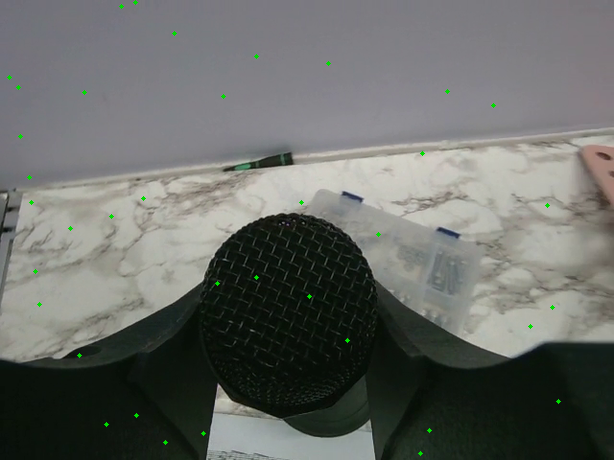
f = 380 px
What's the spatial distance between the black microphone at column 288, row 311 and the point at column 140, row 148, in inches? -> 17.4 in
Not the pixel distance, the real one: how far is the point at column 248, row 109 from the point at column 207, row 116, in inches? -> 1.9 in
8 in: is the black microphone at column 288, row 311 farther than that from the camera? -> no
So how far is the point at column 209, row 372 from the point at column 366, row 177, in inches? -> 16.5 in
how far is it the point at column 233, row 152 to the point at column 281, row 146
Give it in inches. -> 2.6 in
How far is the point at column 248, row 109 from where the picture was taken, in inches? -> 17.2 in
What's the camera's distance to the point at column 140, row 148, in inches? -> 18.5 in
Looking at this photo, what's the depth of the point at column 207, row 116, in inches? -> 17.2 in
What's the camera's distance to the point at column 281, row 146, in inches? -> 19.8 in
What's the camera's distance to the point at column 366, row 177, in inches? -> 19.8 in
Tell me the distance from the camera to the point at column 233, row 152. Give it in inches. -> 19.8 in
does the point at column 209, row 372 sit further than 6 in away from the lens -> no
